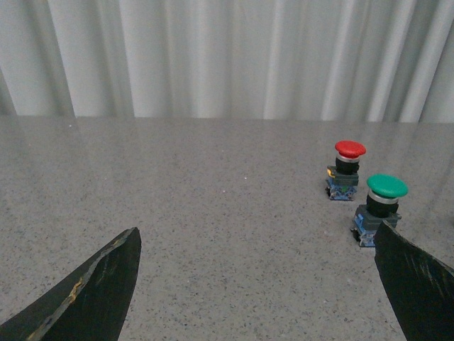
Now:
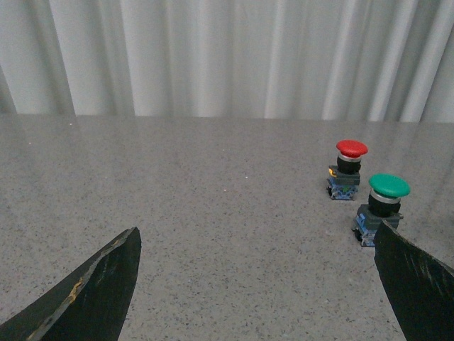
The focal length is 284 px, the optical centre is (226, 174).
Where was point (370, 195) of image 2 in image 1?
[368, 196]
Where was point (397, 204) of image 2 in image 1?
[395, 204]
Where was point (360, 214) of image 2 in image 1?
[358, 214]
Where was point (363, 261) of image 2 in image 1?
[361, 261]
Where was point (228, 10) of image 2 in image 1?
[226, 11]
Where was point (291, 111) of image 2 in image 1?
[290, 111]
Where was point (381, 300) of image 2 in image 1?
[379, 300]
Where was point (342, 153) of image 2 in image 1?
[340, 154]
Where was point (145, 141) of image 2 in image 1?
[145, 142]
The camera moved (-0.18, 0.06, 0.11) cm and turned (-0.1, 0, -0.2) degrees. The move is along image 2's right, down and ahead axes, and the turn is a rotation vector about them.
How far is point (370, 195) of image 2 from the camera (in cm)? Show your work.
Match in image 1: (368, 196)
Lens distortion: small
With the camera's turn undone = (368, 196) rotated by (0.1, 0, 0.2) degrees = (368, 196)
Disparity in x = 368 − 370 = -2 px, too small to triangulate
Depth by eye ≈ 29.5 cm
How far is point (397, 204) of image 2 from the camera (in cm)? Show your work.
Match in image 1: (395, 204)
Lens distortion: small
With the camera's turn undone = (395, 204) rotated by (0.1, 0, 0.2) degrees = (395, 204)
Disparity in x = 395 − 397 = -2 px, too small to triangulate
Depth by eye ≈ 28.2 cm
